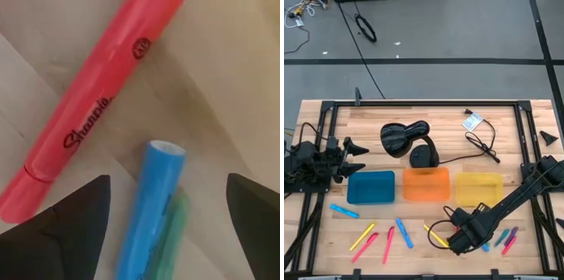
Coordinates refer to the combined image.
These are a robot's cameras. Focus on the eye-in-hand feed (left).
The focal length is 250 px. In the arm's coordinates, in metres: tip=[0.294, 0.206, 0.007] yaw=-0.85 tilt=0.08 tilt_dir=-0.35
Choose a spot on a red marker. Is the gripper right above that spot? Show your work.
Red marker: pixel (90, 113)
Spot straight below the gripper: (170, 180)
Gap right in the image ≈ -0.032 m
Gap up in the image ≈ 0.031 m
Image right, in the arm's axes = (cos(yaw), sin(yaw)) = (cos(-0.85), sin(-0.85)) = (0.660, -0.751)
Image up, in the arm's axes = (-sin(yaw), cos(yaw)) = (0.751, 0.660)
Move = gap right × image right + gap up × image up = -0.032 × (0.660, -0.751) + 0.031 × (0.751, 0.660) = (0.002, 0.044) m
New position = tip + move = (0.294, 0.206) + (0.002, 0.044) = (0.296, 0.250) m
Length of the move = √(0.002² + 0.044²) = 0.044 m
Lined up (within 0.02 m)? 0.044 ≥ 0.02, so no
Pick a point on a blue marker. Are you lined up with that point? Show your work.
Blue marker: pixel (150, 205)
Spot straight below the gripper: (170, 180)
Gap right in the image ≈ -0.008 m
Gap up in the image ≈ -0.013 m
Image right, in the arm's axes = (cos(yaw), sin(yaw)) = (cos(-0.85), sin(-0.85)) = (0.660, -0.751)
Image up, in the arm's axes = (-sin(yaw), cos(yaw)) = (0.751, 0.660)
Move = gap right × image right + gap up × image up = -0.008 × (0.660, -0.751) + (-0.013) × (0.751, 0.660) = (-0.015, -0.003) m
New position = tip + move = (0.294, 0.206) + (-0.015, -0.003) = (0.279, 0.203) m
Length of the move = √((-0.015)² + (-0.003)²) = 0.015 m
Lined up (within 0.02 m)? 0.015 < 0.02, so yes
